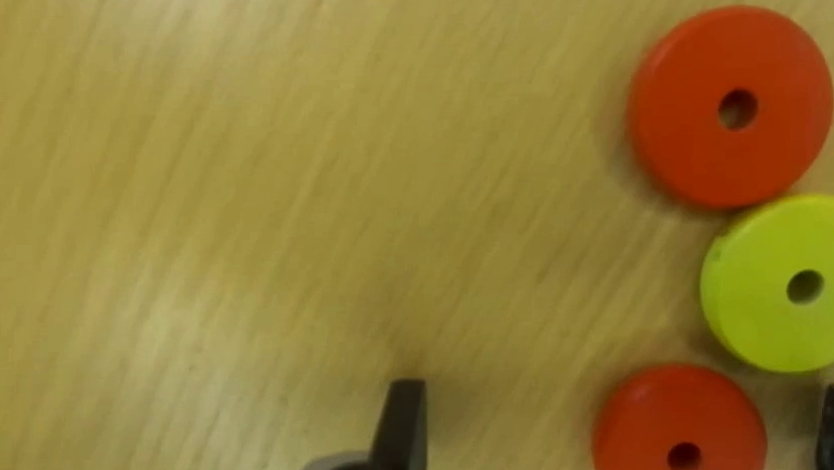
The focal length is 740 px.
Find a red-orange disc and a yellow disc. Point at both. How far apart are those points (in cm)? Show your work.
Red-orange disc: pixel (678, 441), depth: about 15.5 cm
Yellow disc: pixel (794, 279), depth: about 15.0 cm
Difference across the image: about 4.0 cm
Depth difference = 15.5 - 15.0 = 0.5 cm
Distance = sqrt(difference across the image^2 + depth difference^2) = sqrt(4.0^2 + 0.5^2) = 4.0 cm
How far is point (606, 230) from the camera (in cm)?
15.1
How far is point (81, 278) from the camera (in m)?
0.15
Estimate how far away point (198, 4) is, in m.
0.14
